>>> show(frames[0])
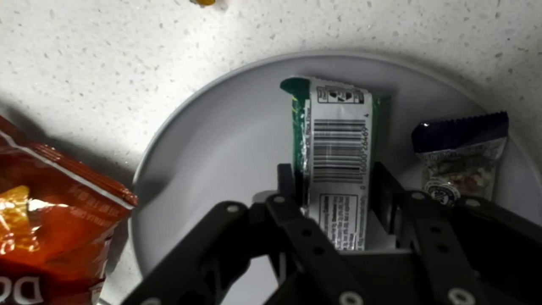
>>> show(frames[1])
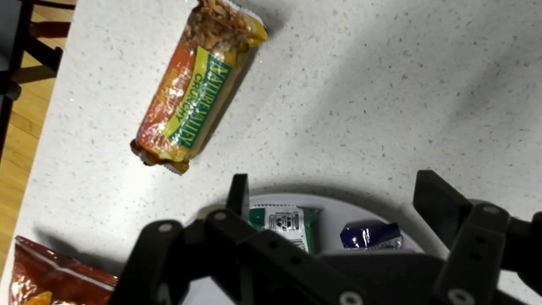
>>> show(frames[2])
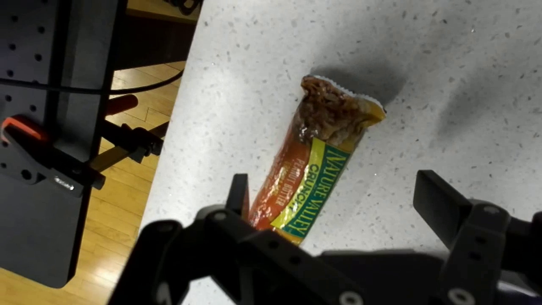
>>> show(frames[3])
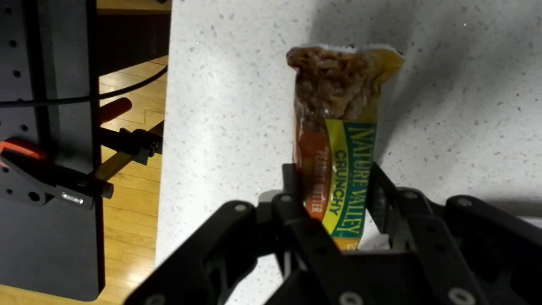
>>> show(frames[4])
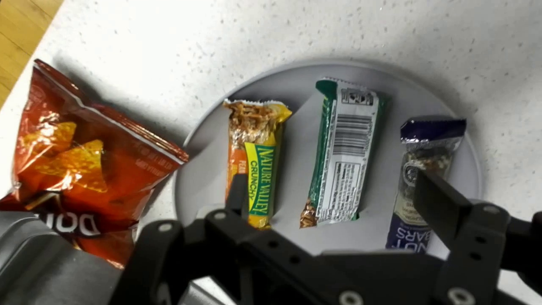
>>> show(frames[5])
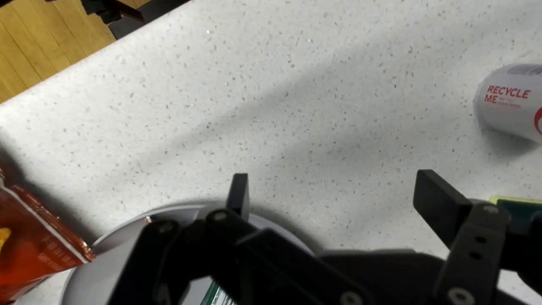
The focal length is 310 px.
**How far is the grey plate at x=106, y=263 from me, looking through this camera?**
Approx. 290 mm

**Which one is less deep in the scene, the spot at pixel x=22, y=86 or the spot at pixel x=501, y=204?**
The spot at pixel x=501, y=204

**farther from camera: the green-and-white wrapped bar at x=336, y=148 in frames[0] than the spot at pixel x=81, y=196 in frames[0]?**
No

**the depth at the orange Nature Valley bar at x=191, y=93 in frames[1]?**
Approx. 202 mm

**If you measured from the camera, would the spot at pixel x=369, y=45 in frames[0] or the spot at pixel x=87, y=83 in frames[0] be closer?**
The spot at pixel x=369, y=45 in frames[0]

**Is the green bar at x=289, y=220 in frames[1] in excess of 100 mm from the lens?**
Yes

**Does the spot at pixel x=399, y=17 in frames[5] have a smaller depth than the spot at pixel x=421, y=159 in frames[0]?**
No

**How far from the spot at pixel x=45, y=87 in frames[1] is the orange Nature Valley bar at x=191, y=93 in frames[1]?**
Approx. 1268 mm

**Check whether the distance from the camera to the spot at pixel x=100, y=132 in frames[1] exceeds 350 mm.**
No

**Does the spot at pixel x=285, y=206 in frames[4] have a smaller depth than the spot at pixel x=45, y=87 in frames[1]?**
Yes

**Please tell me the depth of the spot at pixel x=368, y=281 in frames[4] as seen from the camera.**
Approx. 86 mm

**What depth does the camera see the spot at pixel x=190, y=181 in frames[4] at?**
Approx. 285 mm

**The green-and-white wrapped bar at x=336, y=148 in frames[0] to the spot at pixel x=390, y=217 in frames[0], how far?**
Approx. 43 mm

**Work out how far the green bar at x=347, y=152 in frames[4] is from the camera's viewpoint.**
Approx. 246 mm

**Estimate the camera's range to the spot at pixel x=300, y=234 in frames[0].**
Approx. 97 mm

